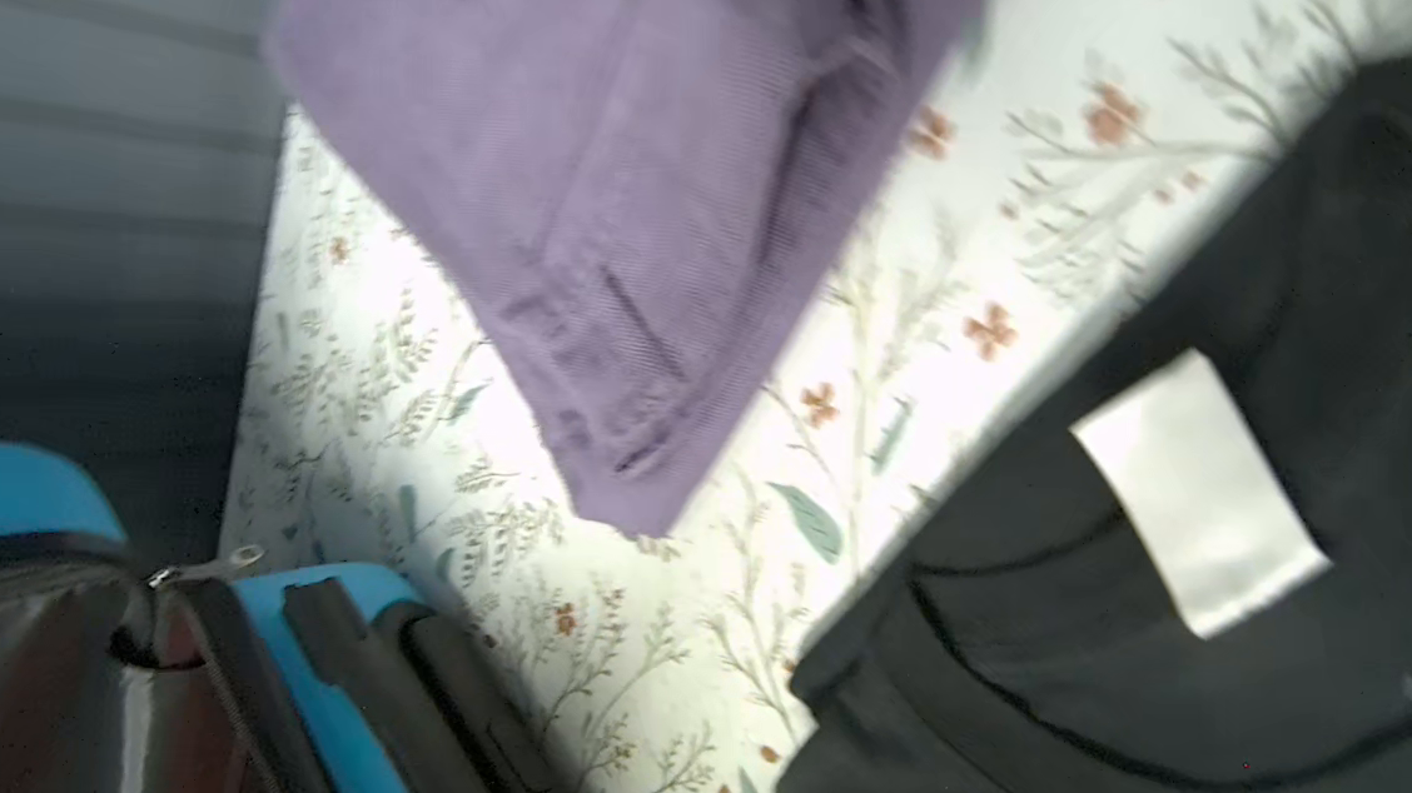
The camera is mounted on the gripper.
Question: Is the white neck tag near (1169, 439) lost if only the left half of the frame is kept?
Answer: yes

Question: Suppose the white neck tag near (1169, 439) and a cup placed at the exact middle of the image trade positions. Which way does the cup travel, right or left?
Answer: right

